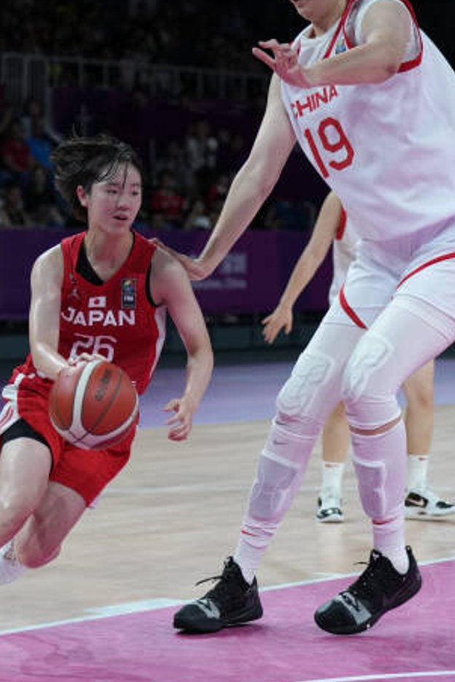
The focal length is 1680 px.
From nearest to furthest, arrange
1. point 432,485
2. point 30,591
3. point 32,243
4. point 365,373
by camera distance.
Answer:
1. point 365,373
2. point 30,591
3. point 432,485
4. point 32,243

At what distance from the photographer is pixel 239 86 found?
2638 centimetres

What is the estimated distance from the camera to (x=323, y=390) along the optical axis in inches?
230

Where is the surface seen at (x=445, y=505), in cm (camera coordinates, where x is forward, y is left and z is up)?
(859, -111, -83)

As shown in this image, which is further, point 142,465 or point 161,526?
point 142,465

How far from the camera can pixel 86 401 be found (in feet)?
17.4

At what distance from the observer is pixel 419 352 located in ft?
18.4

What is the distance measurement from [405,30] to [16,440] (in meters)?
1.88

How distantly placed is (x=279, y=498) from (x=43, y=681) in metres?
1.23

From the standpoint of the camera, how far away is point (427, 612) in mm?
6250

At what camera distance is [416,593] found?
6.27 metres

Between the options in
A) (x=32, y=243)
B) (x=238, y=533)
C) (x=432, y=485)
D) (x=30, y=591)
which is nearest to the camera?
(x=30, y=591)

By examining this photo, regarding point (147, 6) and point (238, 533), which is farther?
point (147, 6)

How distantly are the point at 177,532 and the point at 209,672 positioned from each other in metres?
2.79

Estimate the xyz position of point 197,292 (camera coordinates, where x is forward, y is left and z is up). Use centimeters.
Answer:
(1964, 35, 57)

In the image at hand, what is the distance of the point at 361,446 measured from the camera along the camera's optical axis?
5728 mm

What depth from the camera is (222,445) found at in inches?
461

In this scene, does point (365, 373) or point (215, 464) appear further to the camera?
point (215, 464)

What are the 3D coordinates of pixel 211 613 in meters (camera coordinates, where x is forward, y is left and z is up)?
(5.90, 0.06, -0.95)

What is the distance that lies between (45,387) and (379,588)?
1365 mm

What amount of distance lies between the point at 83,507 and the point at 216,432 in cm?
663

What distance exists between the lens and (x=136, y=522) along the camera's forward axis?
8357 mm

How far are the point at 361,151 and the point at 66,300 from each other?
1.14m
